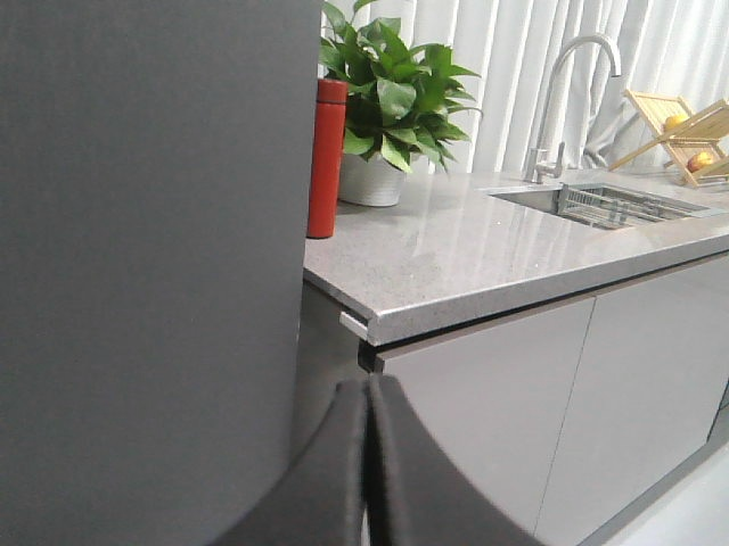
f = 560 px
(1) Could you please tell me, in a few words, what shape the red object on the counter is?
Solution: A tall, narrow cylinder
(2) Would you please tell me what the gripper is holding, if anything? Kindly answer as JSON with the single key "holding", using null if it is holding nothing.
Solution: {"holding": null}
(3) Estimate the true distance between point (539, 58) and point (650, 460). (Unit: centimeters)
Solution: Approximately 111.4 cm.
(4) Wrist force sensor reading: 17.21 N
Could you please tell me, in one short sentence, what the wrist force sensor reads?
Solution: The wrist force sensor reads 17.21 N.
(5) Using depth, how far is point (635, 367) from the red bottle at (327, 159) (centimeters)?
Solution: Approximately 78.8 cm.
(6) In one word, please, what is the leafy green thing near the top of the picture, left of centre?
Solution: Plant
